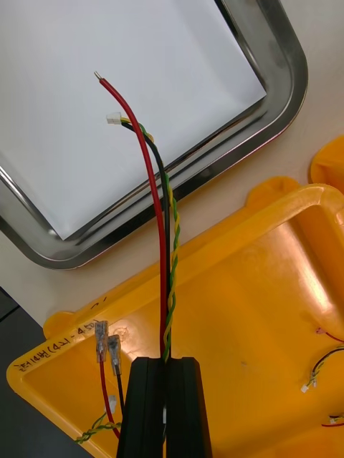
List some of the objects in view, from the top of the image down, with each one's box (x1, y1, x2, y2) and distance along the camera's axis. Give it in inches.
metal tray: [0, 0, 307, 269]; 7.2 in
white paper sheet: [0, 0, 265, 238]; 8.3 in
yellow plastic bin: [7, 178, 344, 458]; 11.0 in

